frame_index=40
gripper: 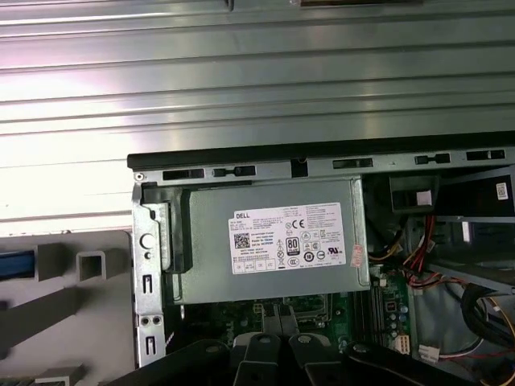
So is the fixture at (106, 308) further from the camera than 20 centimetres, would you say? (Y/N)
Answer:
Y
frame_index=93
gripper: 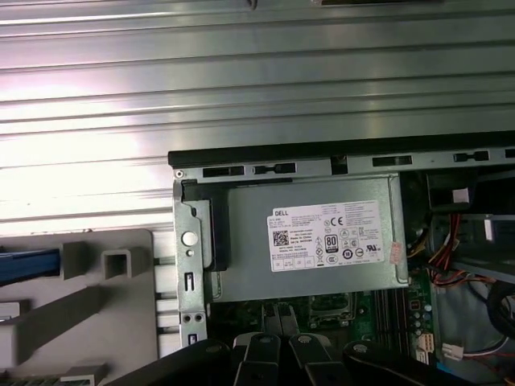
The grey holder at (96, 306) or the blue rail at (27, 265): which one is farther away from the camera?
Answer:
the grey holder
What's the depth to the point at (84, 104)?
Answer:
37.9 centimetres
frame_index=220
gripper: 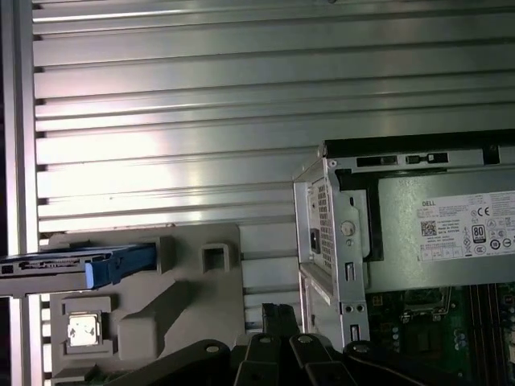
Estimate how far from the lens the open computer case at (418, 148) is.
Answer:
20.6 centimetres
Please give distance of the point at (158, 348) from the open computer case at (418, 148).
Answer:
22.3 centimetres
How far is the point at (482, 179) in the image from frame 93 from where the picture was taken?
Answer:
28.8 centimetres
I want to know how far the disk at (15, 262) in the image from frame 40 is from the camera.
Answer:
30.2 centimetres
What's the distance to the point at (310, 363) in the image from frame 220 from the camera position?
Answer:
9.4 centimetres
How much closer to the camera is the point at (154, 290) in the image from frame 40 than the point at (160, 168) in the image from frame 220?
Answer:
17.5 centimetres
